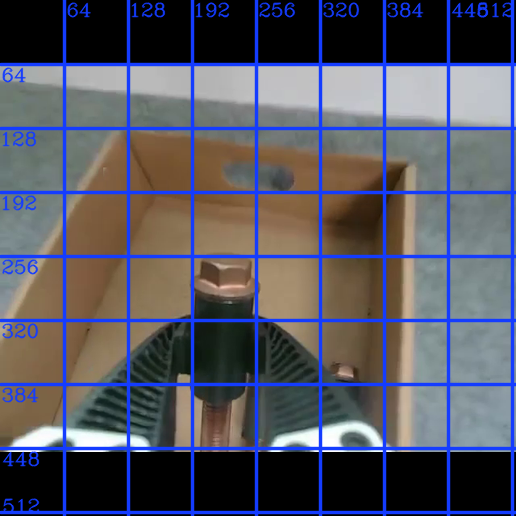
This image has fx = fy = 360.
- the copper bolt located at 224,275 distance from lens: 111 millimetres
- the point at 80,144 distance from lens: 353 millimetres
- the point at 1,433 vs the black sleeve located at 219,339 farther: the point at 1,433
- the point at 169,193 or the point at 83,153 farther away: the point at 83,153
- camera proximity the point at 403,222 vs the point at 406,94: the point at 403,222
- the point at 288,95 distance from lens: 341 millimetres
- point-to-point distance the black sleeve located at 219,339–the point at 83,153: 308 millimetres
